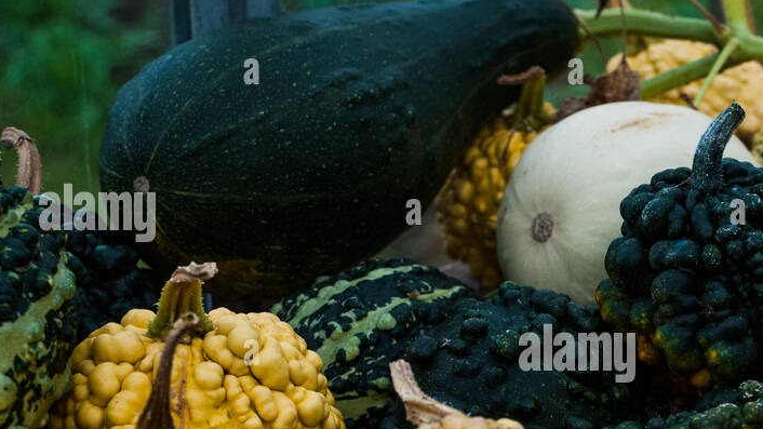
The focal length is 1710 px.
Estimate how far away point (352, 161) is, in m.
0.633
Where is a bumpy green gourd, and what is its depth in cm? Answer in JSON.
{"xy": [726, 268], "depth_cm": 55.5}
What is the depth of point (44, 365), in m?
0.495
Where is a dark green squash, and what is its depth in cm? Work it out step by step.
Location: (319, 128)
Edges: (112, 190), (572, 22)
Size in the image = sqrt((572 - 112)^2 + (190 - 22)^2) = 490 px
Real size ≈ 18.3 cm
Distance = focal length * real size / size in the image = 1710 * 18.3 / 490 = 63.9 cm
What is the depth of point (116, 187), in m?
0.635
